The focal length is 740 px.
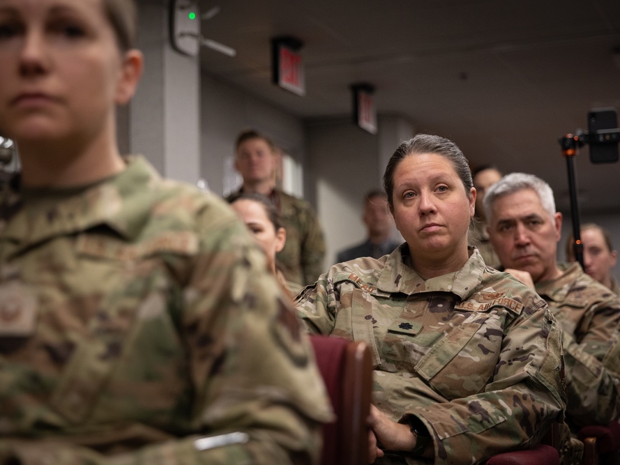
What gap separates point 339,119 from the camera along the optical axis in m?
8.67

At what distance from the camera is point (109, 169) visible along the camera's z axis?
3.25 ft

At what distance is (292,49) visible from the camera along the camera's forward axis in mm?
5941

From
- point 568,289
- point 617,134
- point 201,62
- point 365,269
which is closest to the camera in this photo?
point 365,269

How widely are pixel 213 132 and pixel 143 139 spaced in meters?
2.49

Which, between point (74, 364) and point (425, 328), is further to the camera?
point (425, 328)

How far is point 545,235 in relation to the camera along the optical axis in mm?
2885

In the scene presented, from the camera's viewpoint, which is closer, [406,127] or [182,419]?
[182,419]

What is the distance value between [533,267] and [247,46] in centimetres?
380

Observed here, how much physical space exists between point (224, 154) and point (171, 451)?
6.33 meters

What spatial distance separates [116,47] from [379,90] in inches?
259

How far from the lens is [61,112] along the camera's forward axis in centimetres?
90

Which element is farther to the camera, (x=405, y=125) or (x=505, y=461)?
(x=405, y=125)

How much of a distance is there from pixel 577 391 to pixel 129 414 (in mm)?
1938

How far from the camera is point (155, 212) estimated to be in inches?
38.0

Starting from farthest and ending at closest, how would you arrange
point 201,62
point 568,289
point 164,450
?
1. point 201,62
2. point 568,289
3. point 164,450

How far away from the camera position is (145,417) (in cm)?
89

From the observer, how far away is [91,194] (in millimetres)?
962

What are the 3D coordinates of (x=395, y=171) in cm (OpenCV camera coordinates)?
(25, -18, 218)

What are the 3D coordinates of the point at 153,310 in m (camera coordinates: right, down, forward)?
(-0.19, 0.10, 0.90)

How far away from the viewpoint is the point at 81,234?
3.09 ft

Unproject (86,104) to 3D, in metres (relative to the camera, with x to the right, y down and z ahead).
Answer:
(-0.28, -0.16, 0.92)

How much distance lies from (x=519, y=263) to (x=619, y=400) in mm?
625
